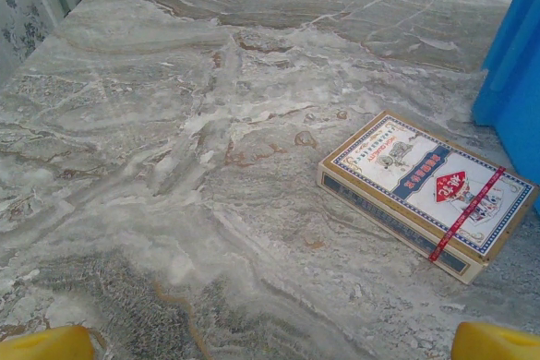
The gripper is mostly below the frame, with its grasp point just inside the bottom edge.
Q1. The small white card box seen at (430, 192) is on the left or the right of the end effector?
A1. Looks like right.

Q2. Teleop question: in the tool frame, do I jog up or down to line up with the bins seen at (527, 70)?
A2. The gripper should go up.

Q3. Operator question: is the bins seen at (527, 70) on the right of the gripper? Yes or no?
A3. yes

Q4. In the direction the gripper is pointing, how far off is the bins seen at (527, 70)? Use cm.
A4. Close to 12.9 centimeters.

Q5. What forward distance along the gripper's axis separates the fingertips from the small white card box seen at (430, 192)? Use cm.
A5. About 9.0 centimeters along the axis.

